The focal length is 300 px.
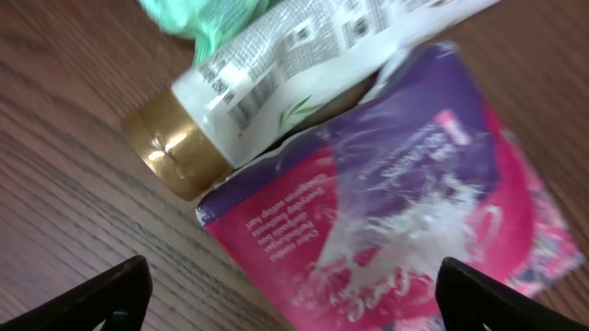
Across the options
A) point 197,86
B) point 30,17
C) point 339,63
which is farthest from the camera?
point 30,17

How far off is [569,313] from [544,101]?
5.43 inches

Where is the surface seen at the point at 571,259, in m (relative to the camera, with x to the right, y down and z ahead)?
(0.126, 0.043, 0.133)

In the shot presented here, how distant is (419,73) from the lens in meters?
0.122

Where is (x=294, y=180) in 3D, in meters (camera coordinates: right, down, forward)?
(0.001, 0.007, 0.121)

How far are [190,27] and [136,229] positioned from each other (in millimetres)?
120

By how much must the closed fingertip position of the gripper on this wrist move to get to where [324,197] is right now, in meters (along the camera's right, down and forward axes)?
(0.013, -0.022, 0.026)

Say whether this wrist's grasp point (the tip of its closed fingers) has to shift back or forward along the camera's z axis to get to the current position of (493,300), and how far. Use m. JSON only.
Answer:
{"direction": "back", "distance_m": 0.027}

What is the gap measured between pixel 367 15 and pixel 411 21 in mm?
27

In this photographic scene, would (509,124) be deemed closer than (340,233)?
No

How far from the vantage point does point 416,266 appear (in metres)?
0.123

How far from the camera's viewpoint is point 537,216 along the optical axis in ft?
0.423

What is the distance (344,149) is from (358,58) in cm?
5.1

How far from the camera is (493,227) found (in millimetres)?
124

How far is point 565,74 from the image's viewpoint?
0.589 ft

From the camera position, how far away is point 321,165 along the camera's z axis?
12.1 cm

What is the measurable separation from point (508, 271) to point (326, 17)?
0.136m

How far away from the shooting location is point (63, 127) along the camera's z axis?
6.80 inches

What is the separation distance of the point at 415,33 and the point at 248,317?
18.8cm

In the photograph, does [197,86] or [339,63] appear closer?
[197,86]

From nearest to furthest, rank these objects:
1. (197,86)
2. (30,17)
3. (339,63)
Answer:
(197,86)
(339,63)
(30,17)

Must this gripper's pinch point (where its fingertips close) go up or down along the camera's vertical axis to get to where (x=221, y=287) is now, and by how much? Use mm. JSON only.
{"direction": "down", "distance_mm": 41}

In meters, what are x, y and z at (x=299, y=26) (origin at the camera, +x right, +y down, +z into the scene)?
(0.003, -0.057, 0.122)

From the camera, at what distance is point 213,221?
12.6cm

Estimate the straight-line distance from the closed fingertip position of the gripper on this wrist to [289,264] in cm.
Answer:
3.0

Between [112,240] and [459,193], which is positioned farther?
[112,240]

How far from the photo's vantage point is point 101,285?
73mm
